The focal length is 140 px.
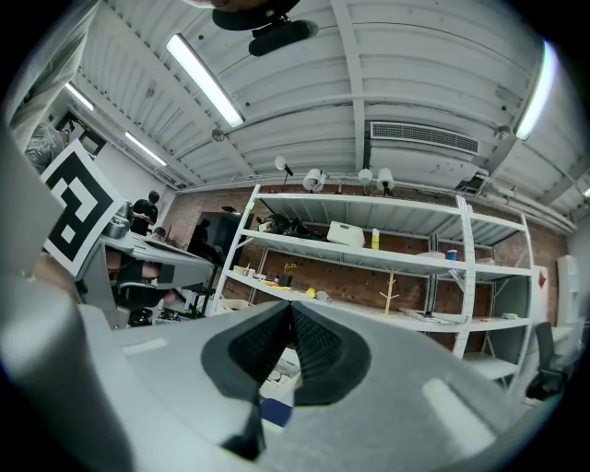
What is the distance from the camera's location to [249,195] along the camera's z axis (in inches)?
95.07

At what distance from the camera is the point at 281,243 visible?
1.327 m

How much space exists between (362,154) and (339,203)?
0.839m

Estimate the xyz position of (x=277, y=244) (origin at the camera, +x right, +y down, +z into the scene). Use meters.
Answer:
(-0.149, 0.119, 1.418)

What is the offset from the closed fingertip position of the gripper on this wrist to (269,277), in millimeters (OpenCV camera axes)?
(-281, 512, 1587)

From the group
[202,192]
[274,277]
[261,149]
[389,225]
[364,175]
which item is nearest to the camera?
[364,175]

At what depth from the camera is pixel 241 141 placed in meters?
1.925

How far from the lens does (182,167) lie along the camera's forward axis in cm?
283.0

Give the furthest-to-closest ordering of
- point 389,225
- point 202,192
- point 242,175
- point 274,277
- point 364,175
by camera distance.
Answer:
point 202,192, point 242,175, point 274,277, point 389,225, point 364,175

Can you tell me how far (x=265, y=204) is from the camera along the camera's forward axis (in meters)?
1.575

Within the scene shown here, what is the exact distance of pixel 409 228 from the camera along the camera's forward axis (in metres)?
1.150

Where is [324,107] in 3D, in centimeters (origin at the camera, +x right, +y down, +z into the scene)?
(34.3, -136.6, 118.3)

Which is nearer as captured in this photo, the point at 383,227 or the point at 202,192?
the point at 383,227

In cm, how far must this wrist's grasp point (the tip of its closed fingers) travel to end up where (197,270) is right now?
10.9

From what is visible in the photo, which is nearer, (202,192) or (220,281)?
(220,281)

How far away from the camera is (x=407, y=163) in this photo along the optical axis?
1.163 meters

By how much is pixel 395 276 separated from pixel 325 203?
41.27 inches

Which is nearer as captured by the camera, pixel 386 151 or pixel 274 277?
pixel 386 151

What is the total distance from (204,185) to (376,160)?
3692 millimetres

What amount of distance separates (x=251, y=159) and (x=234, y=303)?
2303 millimetres

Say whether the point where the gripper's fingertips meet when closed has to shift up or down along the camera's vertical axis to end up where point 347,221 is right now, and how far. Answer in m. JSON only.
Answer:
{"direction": "up", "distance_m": 0.175}

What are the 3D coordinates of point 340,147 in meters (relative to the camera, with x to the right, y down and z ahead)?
(0.642, -1.137, 1.629)

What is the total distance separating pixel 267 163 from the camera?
2299mm

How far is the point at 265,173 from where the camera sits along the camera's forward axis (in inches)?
101.80

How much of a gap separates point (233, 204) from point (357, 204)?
218.6 centimetres

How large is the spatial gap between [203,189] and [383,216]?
3764mm

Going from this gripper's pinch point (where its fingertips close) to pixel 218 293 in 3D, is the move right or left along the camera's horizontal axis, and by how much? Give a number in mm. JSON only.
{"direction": "left", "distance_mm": 673}
